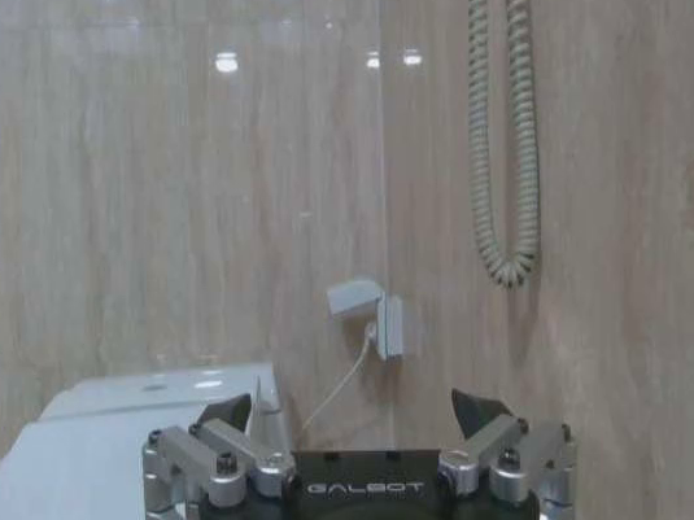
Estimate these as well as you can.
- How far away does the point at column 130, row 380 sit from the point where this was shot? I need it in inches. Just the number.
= 30.9
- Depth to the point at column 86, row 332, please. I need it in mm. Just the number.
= 930
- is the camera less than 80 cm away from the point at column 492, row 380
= yes
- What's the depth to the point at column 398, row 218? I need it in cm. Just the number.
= 91.5
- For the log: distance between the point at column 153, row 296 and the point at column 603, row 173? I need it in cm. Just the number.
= 91.5
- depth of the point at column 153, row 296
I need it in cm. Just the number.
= 95.3
